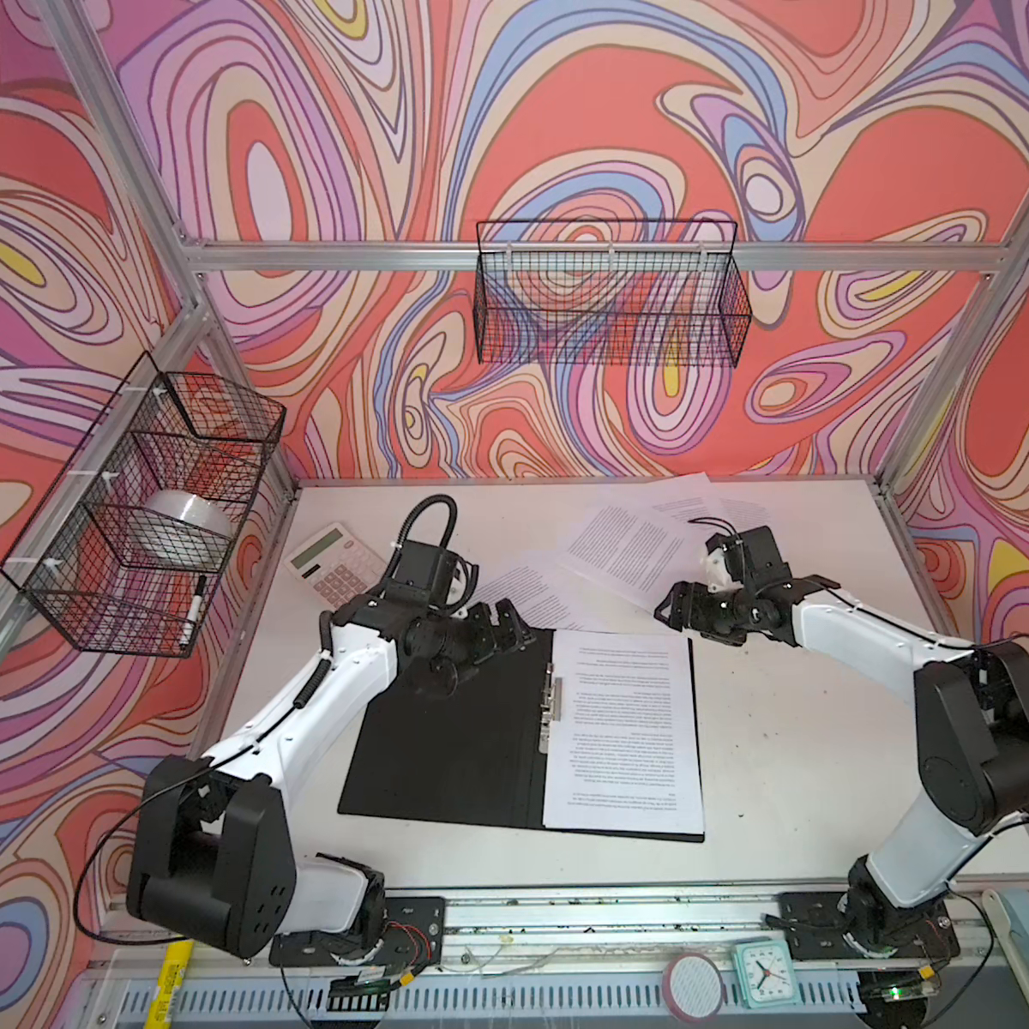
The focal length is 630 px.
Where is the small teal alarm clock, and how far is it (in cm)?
(767, 975), 70.4 cm
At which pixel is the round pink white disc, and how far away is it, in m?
(693, 985), 0.680 m
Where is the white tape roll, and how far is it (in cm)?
(205, 512), 75.1 cm
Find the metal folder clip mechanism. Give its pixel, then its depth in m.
(553, 705), 0.921 m
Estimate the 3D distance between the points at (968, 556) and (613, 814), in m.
0.722
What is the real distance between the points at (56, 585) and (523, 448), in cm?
76.4
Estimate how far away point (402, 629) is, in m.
0.591
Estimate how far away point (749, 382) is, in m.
1.124
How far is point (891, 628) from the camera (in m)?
0.579
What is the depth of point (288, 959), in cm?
72.4
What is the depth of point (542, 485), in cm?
126.1
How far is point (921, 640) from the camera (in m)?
0.550
